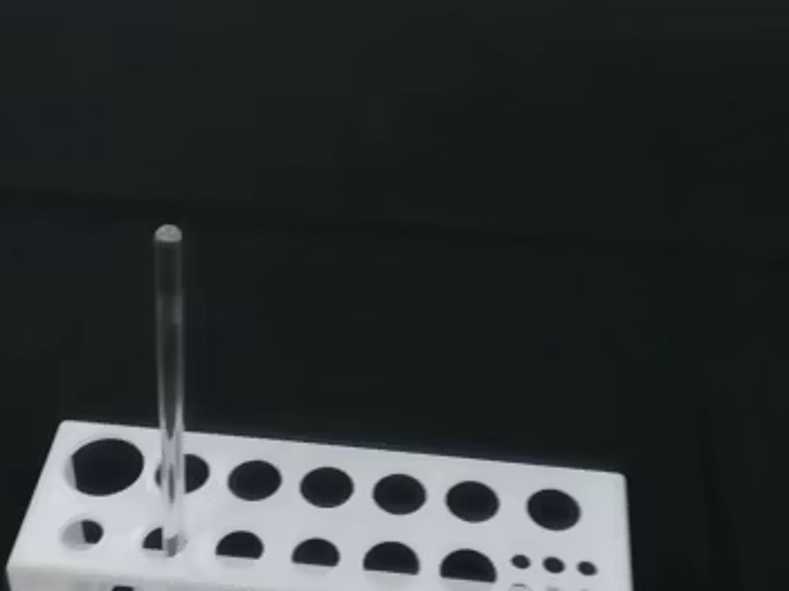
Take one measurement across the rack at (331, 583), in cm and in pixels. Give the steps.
Actual size ≈ 22.8 cm
Opposite edges: (7, 569), (630, 569)
Size in the image = 630 - 7 = 623 px
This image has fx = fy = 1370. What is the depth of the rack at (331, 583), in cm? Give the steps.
Depth = focal length * actual size / size in the image = 1370 * 22.8 / 623 = 50.1 cm
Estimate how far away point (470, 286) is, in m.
0.757
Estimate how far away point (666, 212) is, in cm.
81.6
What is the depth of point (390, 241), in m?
0.784
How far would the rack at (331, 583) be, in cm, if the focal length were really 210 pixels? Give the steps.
Depth = focal length * actual size / size in the image = 210 * 22.8 / 623 = 7.7 cm
